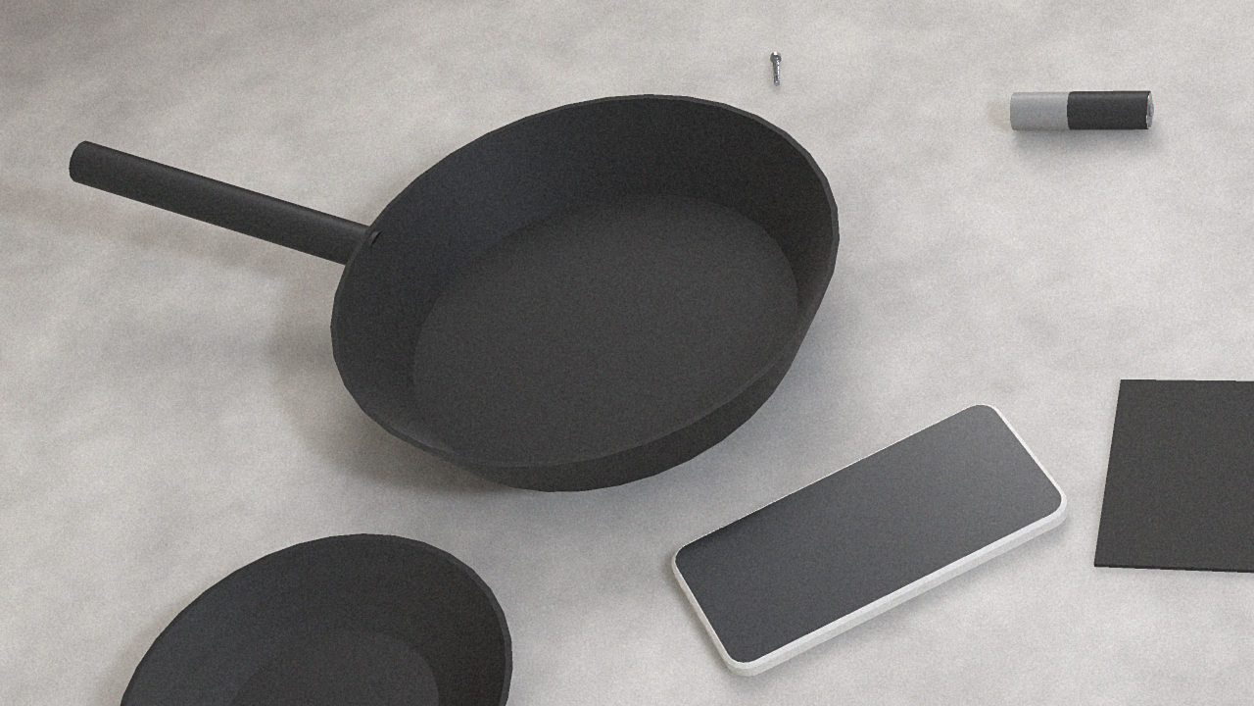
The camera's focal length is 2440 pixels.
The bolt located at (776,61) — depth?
From the lens, the bolt located at (776,61) is about 49.2 inches away.
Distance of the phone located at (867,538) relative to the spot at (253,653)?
Measured in 3D, the distance from the spot at (253,653) to the phone located at (867,538) is 10.6 inches.
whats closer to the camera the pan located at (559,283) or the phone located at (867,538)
The pan located at (559,283) and the phone located at (867,538) differ in depth, and the closer of them is the phone.
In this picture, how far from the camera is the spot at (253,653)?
The camera is separated from the spot at (253,653) by 41.4 inches.
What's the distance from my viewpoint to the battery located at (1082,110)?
The estimated depth of the battery located at (1082,110) from the camera is 45.3 inches.
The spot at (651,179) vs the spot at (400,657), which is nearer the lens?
Between the spot at (651,179) and the spot at (400,657), the one more in the foreground is the spot at (400,657).
